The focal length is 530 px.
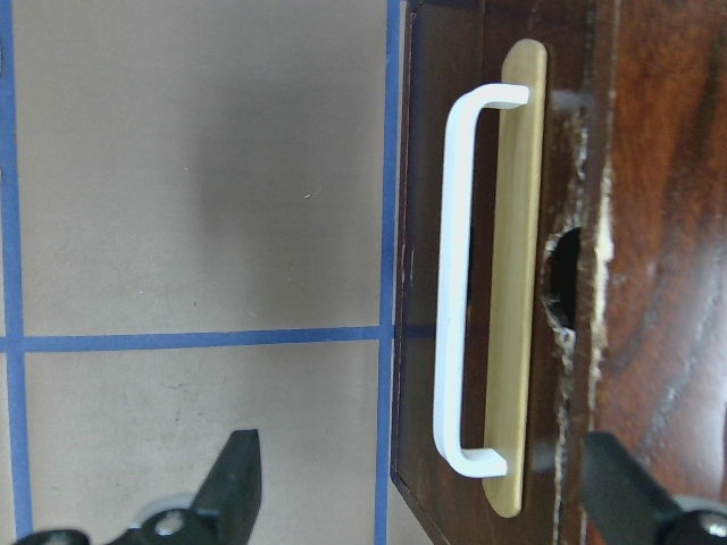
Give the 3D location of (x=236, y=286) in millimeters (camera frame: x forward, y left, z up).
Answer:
(356, 88, -8)

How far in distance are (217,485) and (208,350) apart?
0.248m

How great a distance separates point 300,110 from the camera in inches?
14.00

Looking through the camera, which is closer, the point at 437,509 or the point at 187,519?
the point at 187,519

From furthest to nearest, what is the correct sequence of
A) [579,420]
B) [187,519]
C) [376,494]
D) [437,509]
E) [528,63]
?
[376,494]
[437,509]
[528,63]
[579,420]
[187,519]

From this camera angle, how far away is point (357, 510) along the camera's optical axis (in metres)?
0.395

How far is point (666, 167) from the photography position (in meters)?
0.185

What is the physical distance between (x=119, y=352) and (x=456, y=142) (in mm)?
254

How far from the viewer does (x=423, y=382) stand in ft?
1.114

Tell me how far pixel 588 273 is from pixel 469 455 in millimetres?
99

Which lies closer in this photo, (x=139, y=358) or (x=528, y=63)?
(x=528, y=63)

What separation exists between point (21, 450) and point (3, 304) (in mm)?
93

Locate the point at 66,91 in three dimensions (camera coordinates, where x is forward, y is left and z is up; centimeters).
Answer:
(31.7, 18.1, 11.1)

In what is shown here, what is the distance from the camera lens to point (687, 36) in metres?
0.182

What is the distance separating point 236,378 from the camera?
362 mm

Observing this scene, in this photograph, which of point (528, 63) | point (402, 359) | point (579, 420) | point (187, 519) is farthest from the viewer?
point (402, 359)

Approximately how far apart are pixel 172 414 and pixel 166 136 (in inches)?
7.18

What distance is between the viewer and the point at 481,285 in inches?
9.93

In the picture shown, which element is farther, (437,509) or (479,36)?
(437,509)

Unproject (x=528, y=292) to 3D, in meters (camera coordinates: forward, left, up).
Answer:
(0.217, -0.067, -0.007)

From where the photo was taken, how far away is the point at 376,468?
0.396 m

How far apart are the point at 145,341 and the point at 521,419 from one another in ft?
0.795

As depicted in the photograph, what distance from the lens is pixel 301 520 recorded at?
1.258 feet
